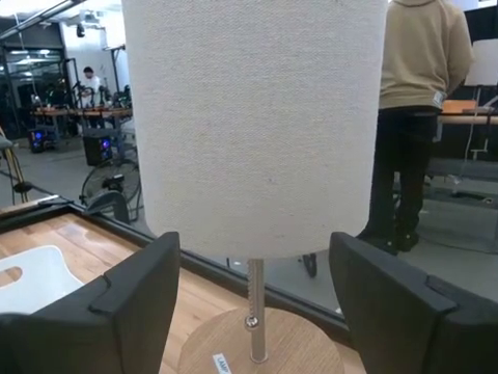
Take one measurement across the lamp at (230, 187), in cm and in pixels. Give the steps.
Actual size ≈ 13.4 cm
Opposite edges: (143, 187), (369, 187)
Size in the image = 369 − 143 = 226 px
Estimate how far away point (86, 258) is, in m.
0.533
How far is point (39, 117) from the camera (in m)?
4.699
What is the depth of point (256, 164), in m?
0.184
